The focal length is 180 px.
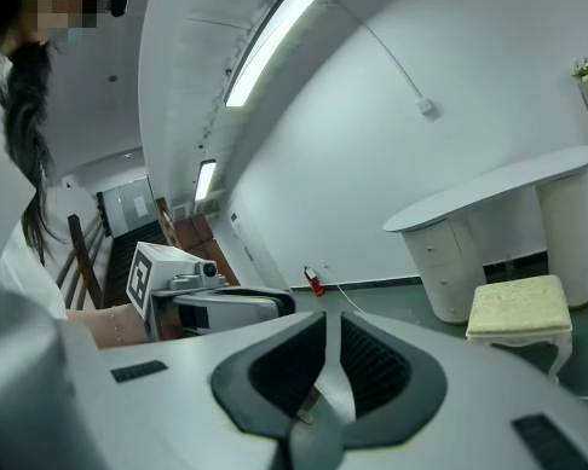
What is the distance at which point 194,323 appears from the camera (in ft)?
0.53

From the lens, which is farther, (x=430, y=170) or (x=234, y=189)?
(x=234, y=189)

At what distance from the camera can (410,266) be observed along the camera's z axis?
1.31 metres

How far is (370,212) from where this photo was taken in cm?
140.2

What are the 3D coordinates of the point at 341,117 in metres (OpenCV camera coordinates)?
(0.348, -0.930, 1.247)

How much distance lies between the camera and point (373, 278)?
164.9 cm

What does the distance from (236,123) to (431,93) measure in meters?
2.05

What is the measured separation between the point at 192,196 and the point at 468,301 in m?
3.73

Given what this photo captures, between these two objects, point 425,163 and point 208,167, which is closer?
point 425,163

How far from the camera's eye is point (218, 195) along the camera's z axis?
340.4 centimetres

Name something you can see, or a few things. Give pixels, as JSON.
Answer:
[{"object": "table", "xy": [505, 180]}, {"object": "stool", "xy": [520, 306]}]

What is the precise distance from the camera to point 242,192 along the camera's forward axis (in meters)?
2.77

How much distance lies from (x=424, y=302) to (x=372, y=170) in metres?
1.08

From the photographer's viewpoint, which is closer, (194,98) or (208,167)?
(194,98)

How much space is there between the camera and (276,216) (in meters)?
2.37

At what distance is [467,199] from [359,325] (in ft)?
2.63

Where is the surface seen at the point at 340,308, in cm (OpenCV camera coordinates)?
(44.7, 74.8, 172.6)

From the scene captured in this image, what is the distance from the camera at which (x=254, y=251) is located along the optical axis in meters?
3.26
